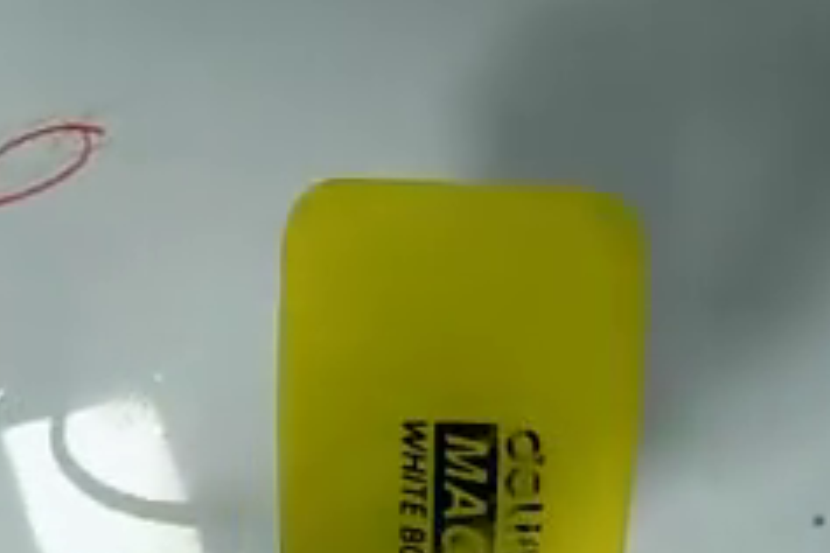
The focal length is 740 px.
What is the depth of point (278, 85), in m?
0.179
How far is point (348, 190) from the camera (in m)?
0.088
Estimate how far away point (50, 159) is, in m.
0.177
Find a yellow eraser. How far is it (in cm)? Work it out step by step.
Position in the image: (464, 320)
Edges: (281, 525), (625, 525)
Size in the image = 625 - 281 = 344 px
Real size ~ 4.2 cm
Depth = focal length * real size / size in the image = 740 * 4.2 / 344 = 9.0 cm
